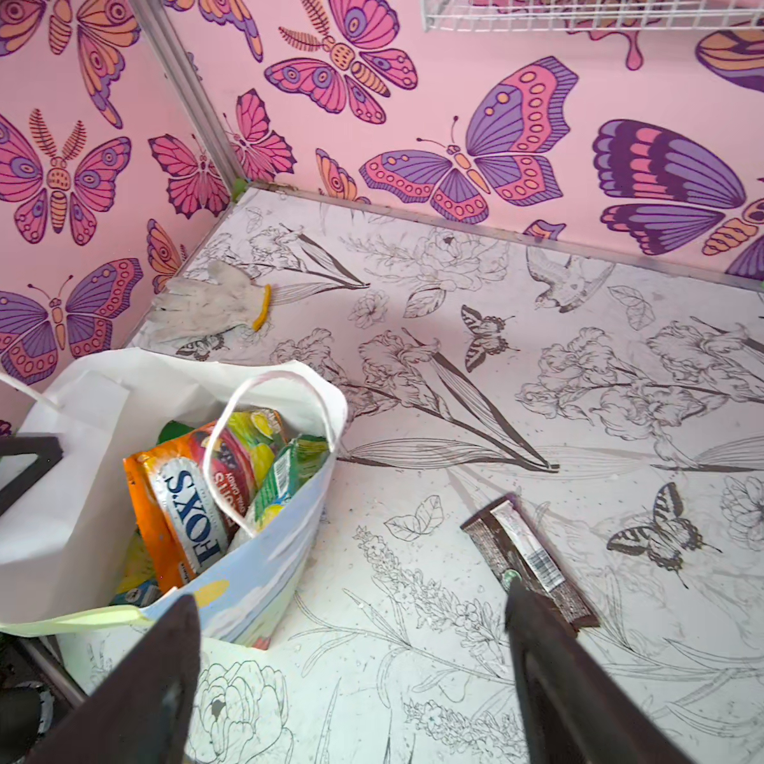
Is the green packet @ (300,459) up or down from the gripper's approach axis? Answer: down
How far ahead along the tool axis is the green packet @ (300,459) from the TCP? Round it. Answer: 0.20m
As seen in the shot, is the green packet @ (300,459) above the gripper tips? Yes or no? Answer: yes
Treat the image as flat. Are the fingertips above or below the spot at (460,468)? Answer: below
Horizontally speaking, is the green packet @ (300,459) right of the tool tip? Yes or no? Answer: no
